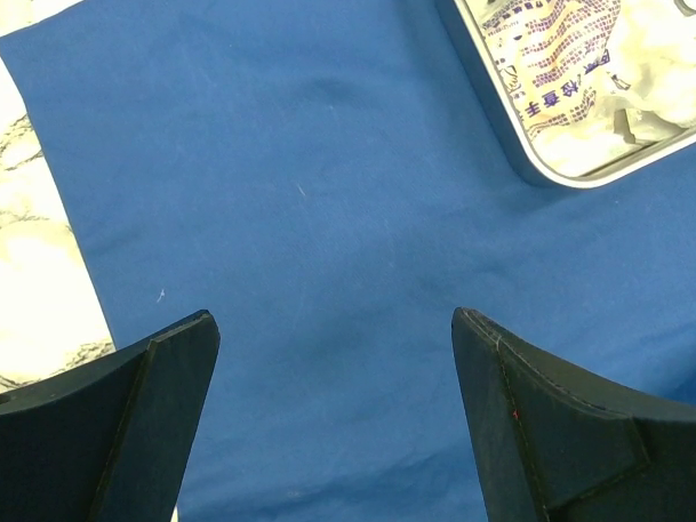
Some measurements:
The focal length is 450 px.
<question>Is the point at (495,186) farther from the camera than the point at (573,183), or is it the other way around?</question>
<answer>point at (495,186)</answer>
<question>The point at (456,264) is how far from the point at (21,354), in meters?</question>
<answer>0.265</answer>
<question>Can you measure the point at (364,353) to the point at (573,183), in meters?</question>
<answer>0.140</answer>
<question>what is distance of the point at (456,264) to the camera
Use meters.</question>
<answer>0.253</answer>
